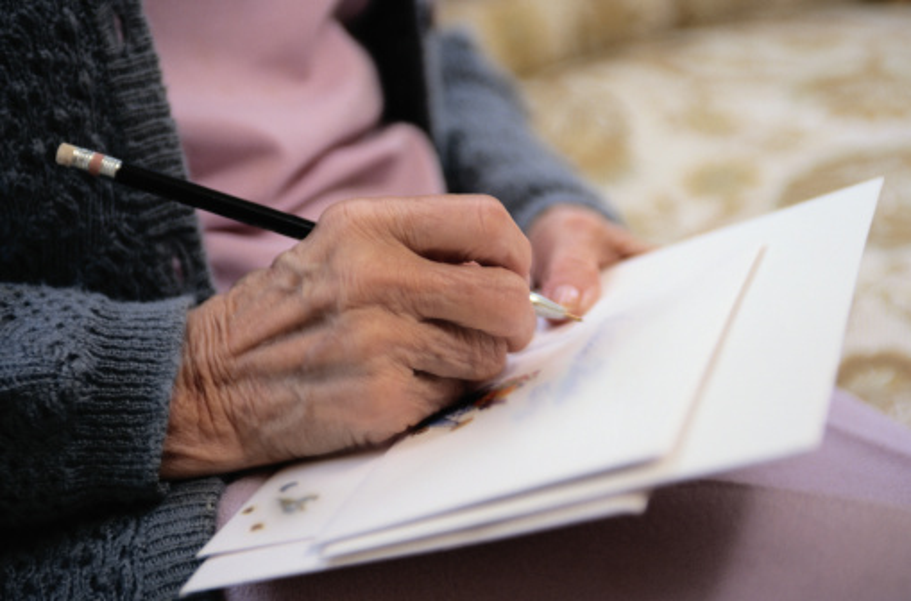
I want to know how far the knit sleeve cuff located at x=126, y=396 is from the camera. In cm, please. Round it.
33 centimeters.

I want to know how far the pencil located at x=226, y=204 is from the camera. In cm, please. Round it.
35 centimeters.

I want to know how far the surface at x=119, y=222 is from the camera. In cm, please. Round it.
37 centimeters.

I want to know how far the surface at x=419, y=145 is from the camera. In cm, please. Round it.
52 centimeters.

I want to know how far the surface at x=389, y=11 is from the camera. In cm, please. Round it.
51 centimeters.

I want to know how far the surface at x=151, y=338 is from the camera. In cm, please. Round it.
34 centimeters.

